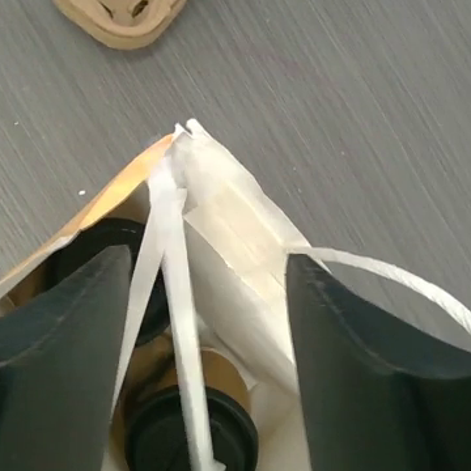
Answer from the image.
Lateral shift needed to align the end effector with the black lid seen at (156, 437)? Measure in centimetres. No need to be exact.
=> My estimate is 3 cm to the left.
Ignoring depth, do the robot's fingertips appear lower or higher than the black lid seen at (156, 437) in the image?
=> The robot's fingertips are higher in the image.
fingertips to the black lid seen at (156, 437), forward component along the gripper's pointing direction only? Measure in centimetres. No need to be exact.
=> The black lid seen at (156, 437): 1 cm.
